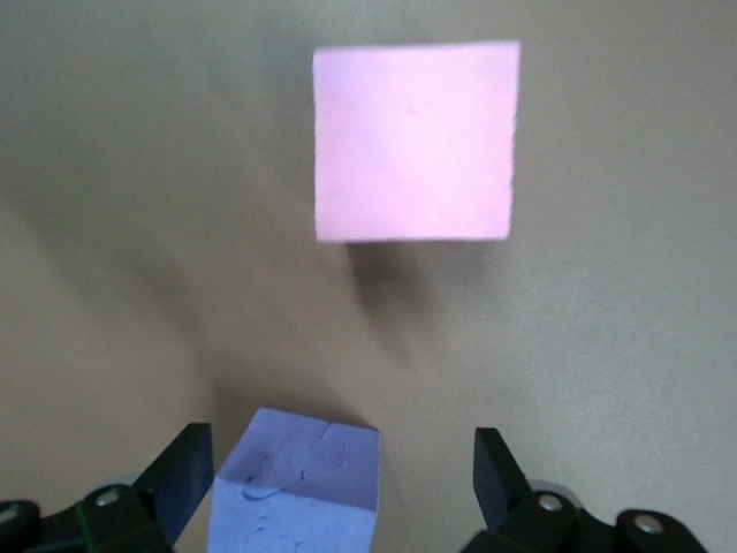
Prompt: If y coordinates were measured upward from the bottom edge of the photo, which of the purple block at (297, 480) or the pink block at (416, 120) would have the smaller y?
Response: the purple block

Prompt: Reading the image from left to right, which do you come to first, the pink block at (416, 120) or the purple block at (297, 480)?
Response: the purple block

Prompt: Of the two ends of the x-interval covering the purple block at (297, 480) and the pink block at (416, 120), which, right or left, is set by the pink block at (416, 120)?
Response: right

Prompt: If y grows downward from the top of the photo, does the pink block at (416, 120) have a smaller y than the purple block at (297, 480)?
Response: yes

